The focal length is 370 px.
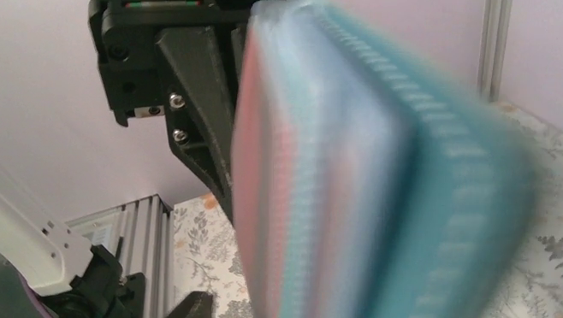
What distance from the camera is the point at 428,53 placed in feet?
2.380

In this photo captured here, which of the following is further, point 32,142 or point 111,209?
point 111,209

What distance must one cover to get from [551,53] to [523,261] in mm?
372

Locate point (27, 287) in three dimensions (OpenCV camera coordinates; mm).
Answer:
(-288, 146, 395)

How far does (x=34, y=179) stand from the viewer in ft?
2.233

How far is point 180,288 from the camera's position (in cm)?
55.0

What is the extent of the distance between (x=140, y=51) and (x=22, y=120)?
614mm

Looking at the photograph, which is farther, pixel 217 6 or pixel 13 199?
pixel 13 199

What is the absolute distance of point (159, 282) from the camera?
571 mm

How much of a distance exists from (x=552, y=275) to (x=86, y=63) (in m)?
0.729

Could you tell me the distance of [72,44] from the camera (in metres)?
0.575

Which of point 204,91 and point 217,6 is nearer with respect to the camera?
point 204,91

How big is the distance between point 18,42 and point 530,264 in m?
0.791

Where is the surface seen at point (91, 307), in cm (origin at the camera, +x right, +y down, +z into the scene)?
(-22.4, 17.4, 41.2)

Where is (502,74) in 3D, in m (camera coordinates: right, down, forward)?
(0.441, -0.167, 0.755)

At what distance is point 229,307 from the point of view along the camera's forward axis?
504mm

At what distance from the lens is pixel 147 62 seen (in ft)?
0.493

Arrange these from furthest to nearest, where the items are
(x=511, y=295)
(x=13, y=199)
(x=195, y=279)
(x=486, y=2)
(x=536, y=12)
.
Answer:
(x=486, y=2) > (x=536, y=12) > (x=195, y=279) > (x=511, y=295) > (x=13, y=199)

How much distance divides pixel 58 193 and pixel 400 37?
72.3cm

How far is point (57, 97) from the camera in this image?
0.612m

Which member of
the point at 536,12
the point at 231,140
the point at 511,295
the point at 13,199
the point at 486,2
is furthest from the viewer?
the point at 486,2

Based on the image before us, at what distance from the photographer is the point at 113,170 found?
710 millimetres
